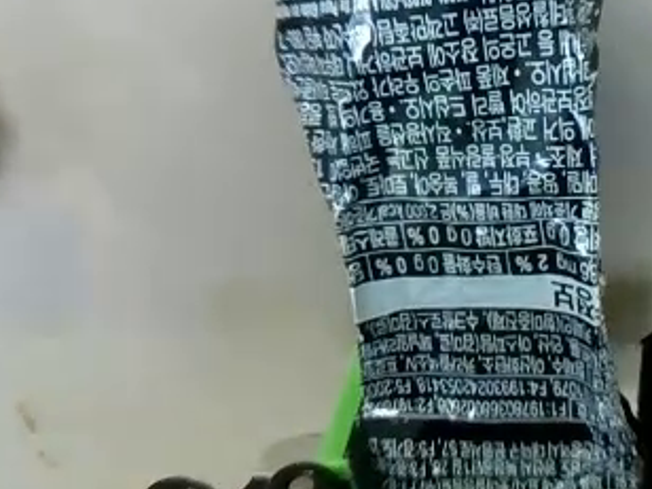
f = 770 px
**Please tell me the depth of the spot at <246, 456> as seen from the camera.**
Roughly 18.6 centimetres from the viewpoint.

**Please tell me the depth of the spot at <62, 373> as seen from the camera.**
Roughly 18.7 centimetres from the viewpoint.

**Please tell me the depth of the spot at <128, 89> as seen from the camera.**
Roughly 15.4 centimetres from the viewpoint.

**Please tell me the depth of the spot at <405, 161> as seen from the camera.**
Roughly 10.7 centimetres from the viewpoint.

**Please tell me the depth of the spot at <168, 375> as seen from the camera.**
Roughly 18.1 centimetres from the viewpoint.

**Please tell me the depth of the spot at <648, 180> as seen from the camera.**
Roughly 14.1 centimetres from the viewpoint.

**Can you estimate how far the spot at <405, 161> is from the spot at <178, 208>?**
6.9 centimetres or so.

